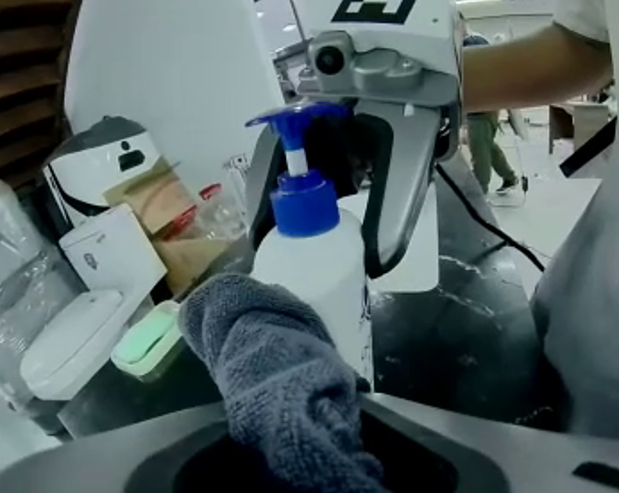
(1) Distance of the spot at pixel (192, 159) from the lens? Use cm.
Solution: 136.4 cm
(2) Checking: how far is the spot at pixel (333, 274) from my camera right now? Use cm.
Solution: 10.4 cm
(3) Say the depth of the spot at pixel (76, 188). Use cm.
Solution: 99.9 cm
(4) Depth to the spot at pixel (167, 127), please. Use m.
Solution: 1.305 m
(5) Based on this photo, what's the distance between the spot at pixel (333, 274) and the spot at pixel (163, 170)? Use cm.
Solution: 128.2 cm
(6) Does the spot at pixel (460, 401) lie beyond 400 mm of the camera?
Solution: No
